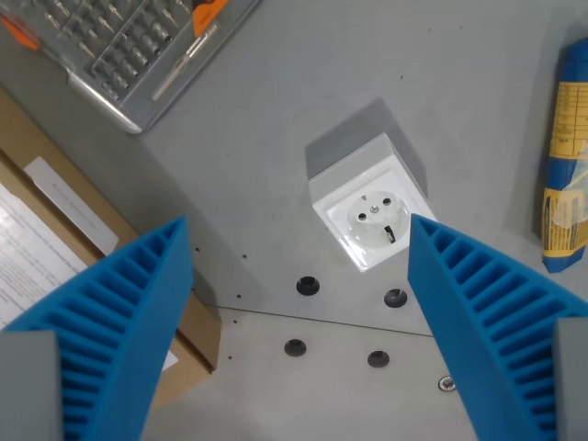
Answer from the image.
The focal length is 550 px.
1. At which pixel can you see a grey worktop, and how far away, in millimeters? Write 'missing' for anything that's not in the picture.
(249,156), 387 millimetres
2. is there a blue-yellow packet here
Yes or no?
Yes.
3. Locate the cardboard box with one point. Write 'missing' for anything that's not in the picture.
(56,239)
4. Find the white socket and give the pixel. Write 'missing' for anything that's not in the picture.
(368,211)
